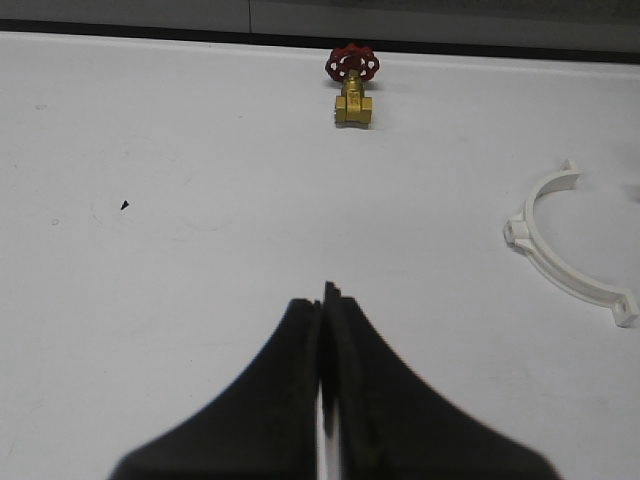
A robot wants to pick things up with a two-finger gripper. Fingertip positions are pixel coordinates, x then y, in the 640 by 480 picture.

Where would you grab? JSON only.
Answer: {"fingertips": [[326, 86], [378, 87]]}

